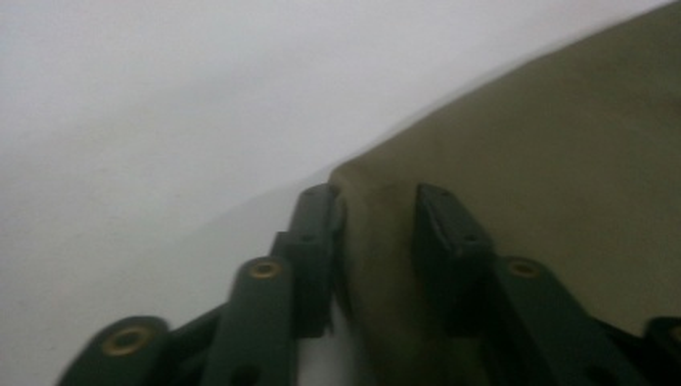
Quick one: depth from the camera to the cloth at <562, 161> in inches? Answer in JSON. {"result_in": 4.9}
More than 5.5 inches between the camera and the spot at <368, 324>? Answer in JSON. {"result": false}
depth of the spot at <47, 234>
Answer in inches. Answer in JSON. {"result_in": 3.9}
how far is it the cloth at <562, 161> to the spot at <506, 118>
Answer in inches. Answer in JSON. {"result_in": 1.0}
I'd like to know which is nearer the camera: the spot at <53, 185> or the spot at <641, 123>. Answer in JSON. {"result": "spot at <53, 185>"}
